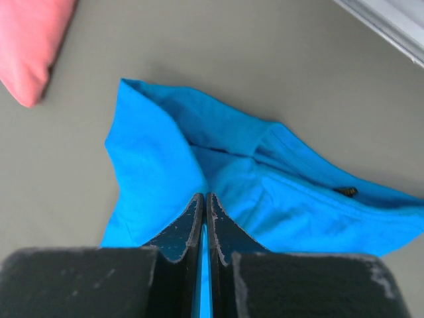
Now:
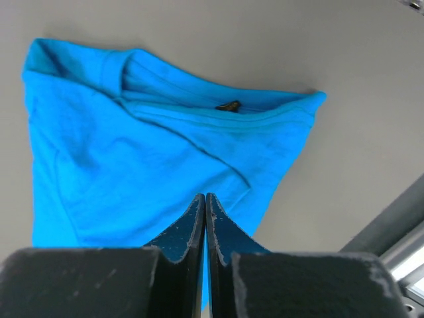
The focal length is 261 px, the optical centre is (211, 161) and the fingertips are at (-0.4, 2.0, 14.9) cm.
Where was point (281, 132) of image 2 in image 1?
[395, 229]
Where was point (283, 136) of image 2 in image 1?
[395, 232]
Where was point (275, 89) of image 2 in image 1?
[393, 187]
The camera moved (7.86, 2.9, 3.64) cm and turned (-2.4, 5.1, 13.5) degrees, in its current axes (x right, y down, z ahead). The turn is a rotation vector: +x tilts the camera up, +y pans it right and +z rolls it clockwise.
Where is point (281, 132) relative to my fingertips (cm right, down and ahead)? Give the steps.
Match in image 1: (395, 229)
Lens distortion: small
With the camera's turn undone = (395, 229) rotated by (2.4, -5.1, -13.5) degrees = (370, 175)
Disparity in x = 370 - 281 = 89 px
Pixels from centre = 370 - 211 = 159 px
Depth = (focal length * move right - pixels from centre * move ahead) / disparity = (261 * 7.86 - 159 * 3.64) / 89 = (2051.46 - 578.76) / 89 = 1472.7 / 89 = 16.5 cm
Right of the camera = (x - centre x) * depth / focal length = (281 - 211) * 16.5 / 261 = 4.4 cm
Down from the camera = (y - centre y) * depth / focal length = (132 - 161) * 16.5 / 261 = -1.8 cm
Offset = (right, down, depth) - fingertips = (4.4, -1.8, 16.5) - (-0.4, 2.0, 14.9) = (4.8, -3.8, 1.6) cm
Between the fingers? no
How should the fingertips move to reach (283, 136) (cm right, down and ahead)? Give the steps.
Match in image 1: (395, 232)
Lens distortion: small
With the camera's turn undone = (395, 232) rotated by (2.4, -5.1, -13.5) degrees = (371, 178)
Disparity in x = 371 - 283 = 88 px
Pixels from centre = 371 - 211 = 160 px
Depth = (focal length * move right - pixels from centre * move ahead) / disparity = (261 * 7.86 - 160 * 3.64) / 88 = (2051.46 - 582.4) / 88 = 1469.06 / 88 = 16.7 cm
Right of the camera = (x - centre x) * depth / focal length = (283 - 211) * 16.7 / 261 = 4.6 cm
Down from the camera = (y - centre y) * depth / focal length = (136 - 161) * 16.7 / 261 = -1.6 cm
Offset = (right, down, depth) - fingertips = (4.6, -1.6, 16.7) - (-0.4, 2.0, 14.9) = (5.0, -3.6, 1.8) cm
Between the fingers? no
